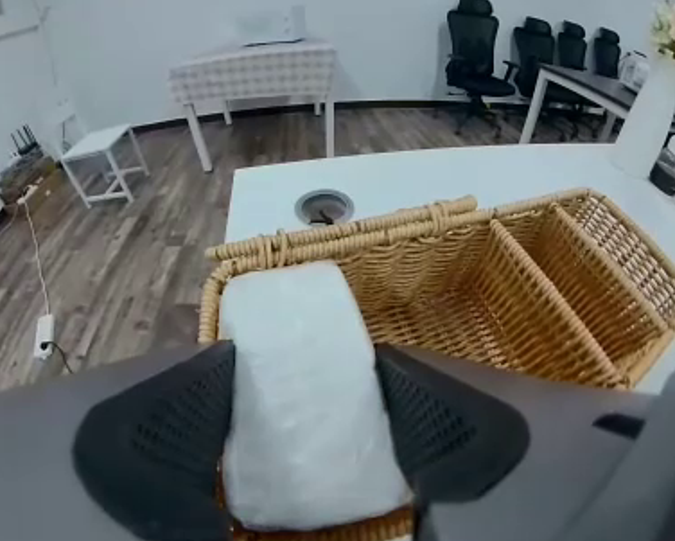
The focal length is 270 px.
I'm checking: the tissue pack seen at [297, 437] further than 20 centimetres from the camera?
No
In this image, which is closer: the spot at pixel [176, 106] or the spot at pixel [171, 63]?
spot at pixel [171, 63]
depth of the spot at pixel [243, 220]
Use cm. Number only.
29
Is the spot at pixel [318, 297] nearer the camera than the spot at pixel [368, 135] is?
Yes
